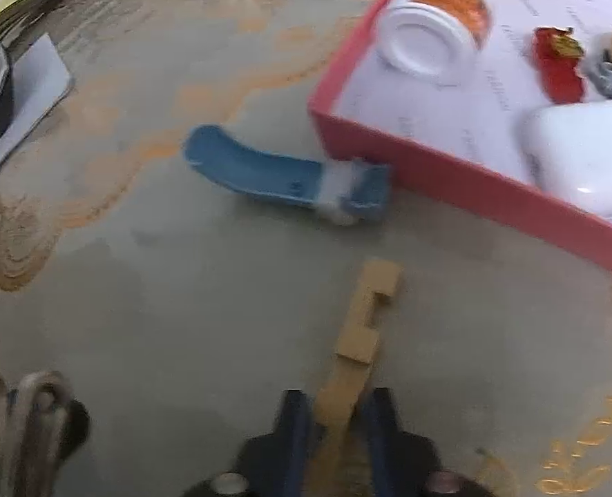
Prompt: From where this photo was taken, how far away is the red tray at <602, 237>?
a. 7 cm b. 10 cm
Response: b

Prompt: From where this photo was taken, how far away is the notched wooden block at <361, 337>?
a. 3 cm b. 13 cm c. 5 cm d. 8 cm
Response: b

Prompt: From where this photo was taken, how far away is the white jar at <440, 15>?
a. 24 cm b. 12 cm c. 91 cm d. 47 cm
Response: b

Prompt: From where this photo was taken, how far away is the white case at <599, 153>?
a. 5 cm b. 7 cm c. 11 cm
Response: c

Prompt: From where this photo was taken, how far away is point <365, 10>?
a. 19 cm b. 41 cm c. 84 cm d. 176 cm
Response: a

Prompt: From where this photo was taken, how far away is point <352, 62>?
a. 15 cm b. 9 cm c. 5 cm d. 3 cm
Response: a

